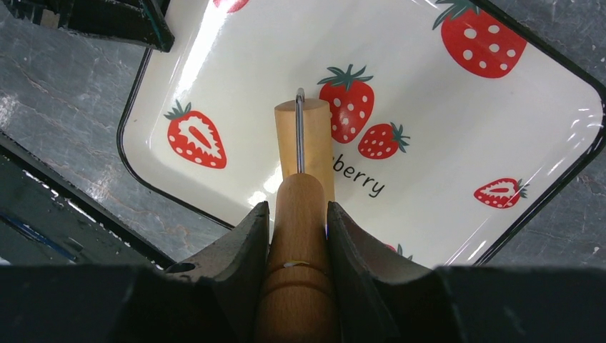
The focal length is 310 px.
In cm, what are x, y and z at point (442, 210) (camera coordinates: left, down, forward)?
(-13.4, 3.6, 29.3)

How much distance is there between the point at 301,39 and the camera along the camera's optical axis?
24.3cm

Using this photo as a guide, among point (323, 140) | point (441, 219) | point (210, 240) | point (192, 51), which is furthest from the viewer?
point (210, 240)

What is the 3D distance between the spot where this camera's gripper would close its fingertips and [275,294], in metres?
0.056

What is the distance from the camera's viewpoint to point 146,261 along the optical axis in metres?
0.335

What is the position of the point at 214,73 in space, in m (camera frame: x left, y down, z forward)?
(0.072, -0.082, 0.255)

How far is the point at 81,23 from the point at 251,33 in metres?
0.112

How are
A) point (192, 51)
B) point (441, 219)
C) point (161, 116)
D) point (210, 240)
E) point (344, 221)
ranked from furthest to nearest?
point (210, 240)
point (441, 219)
point (161, 116)
point (192, 51)
point (344, 221)

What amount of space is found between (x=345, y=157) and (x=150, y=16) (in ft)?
0.609

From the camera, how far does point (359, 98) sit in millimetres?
258

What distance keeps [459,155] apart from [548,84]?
0.278 feet

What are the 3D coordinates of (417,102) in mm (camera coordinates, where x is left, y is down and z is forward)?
(-97, -59, 257)

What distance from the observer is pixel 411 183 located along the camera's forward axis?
0.284m

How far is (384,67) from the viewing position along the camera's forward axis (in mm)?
248

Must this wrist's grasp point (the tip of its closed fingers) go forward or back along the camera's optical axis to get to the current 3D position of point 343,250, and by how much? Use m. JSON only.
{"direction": "back", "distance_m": 0.061}

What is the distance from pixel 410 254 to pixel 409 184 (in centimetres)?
7.8

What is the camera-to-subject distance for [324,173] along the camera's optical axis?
23.4 centimetres

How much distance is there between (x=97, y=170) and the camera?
0.298 meters

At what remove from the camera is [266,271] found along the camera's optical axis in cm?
10.8

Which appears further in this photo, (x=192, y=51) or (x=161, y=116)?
(x=161, y=116)

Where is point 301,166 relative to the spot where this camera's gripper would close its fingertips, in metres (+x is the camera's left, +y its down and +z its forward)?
(-0.001, -0.021, 0.051)

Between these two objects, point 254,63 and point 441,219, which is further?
point 441,219

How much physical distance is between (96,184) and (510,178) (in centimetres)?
39.3

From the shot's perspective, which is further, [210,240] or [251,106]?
[210,240]

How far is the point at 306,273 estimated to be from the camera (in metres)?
0.105

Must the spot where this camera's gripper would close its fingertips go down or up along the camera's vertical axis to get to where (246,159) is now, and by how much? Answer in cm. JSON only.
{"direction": "up", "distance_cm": 2.9}
